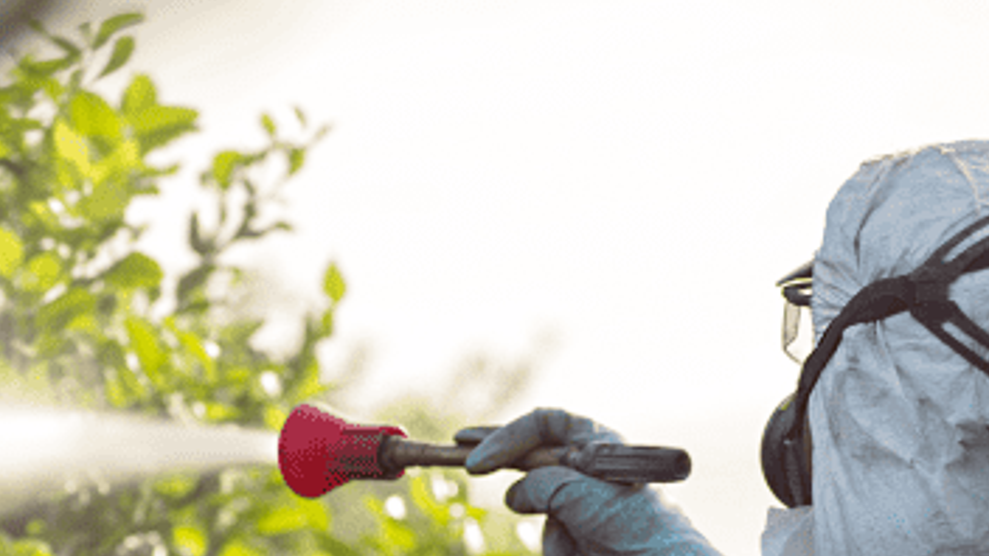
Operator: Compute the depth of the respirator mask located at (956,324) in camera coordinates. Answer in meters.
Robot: 1.25m
